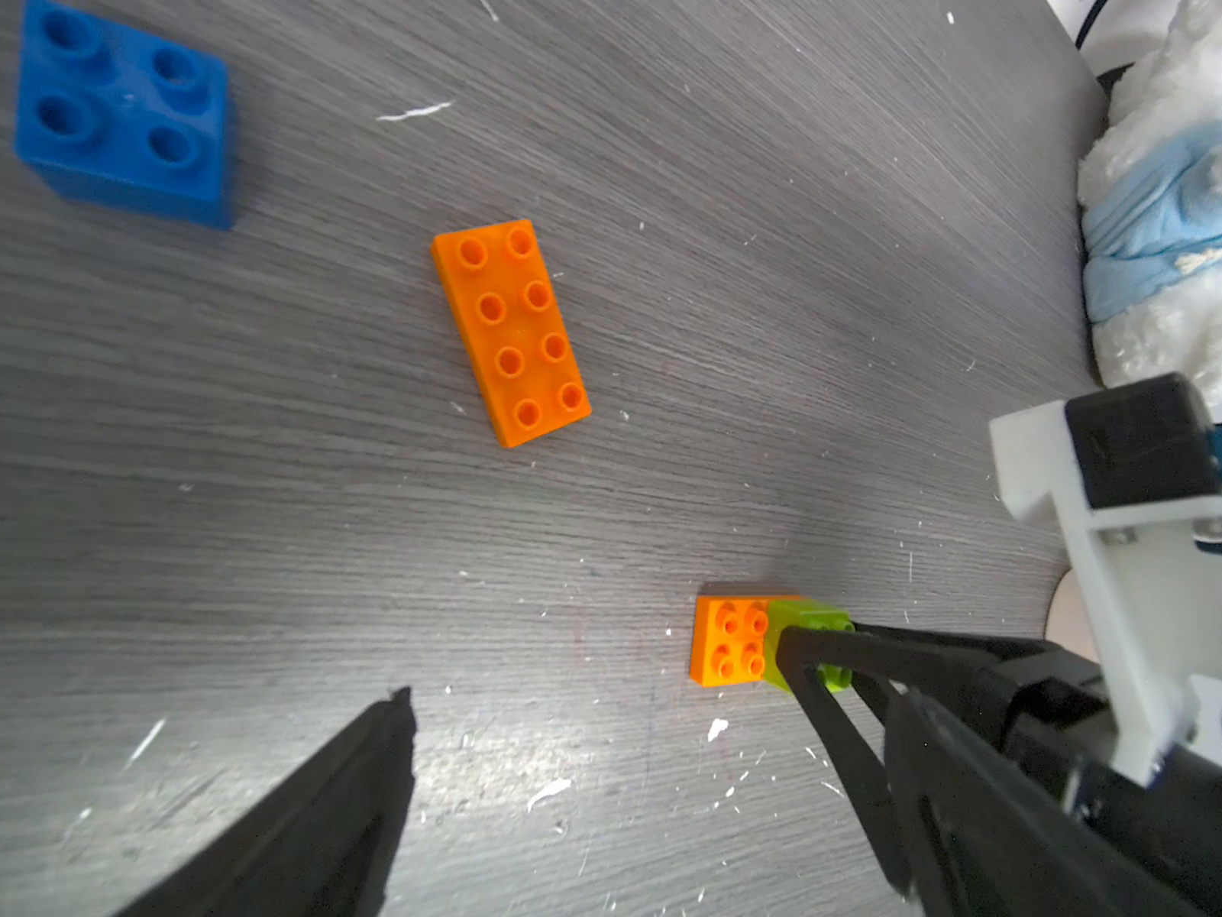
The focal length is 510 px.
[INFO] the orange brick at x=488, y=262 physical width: 3.2 centimetres
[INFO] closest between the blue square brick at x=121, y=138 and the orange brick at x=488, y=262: The blue square brick
